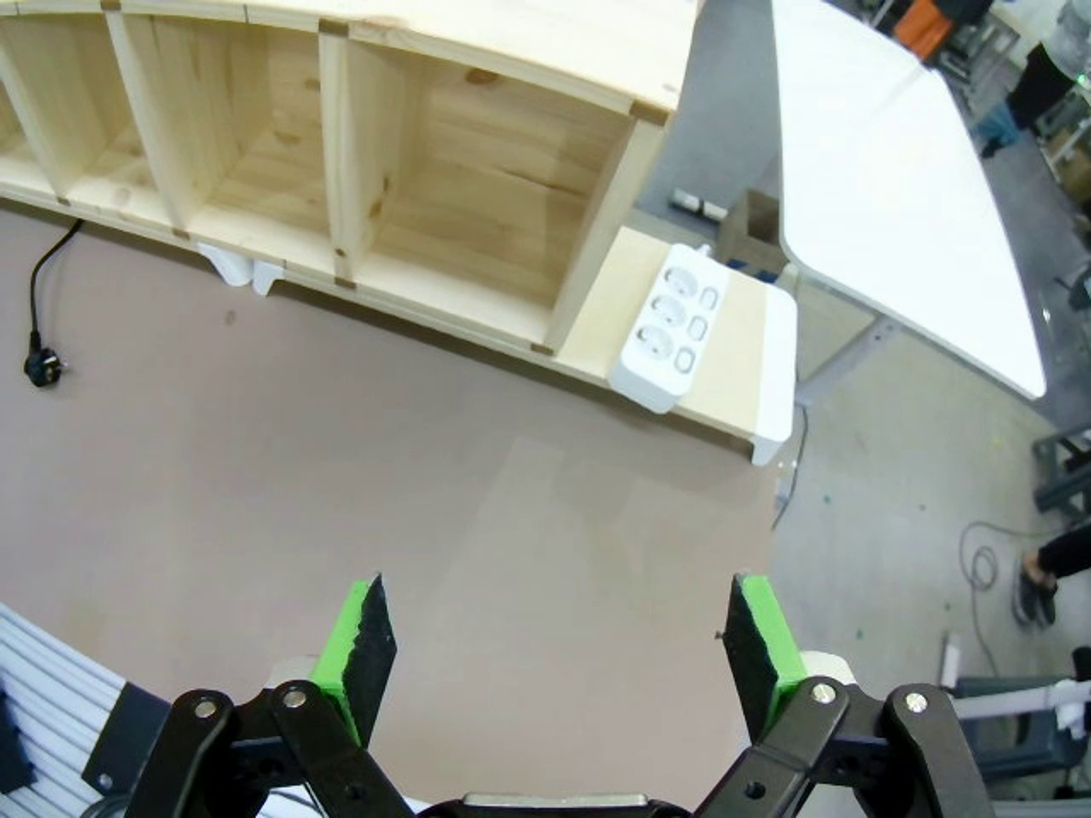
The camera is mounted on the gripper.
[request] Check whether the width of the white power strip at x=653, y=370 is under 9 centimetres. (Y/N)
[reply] Y
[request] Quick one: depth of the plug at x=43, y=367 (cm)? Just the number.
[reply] 46.6
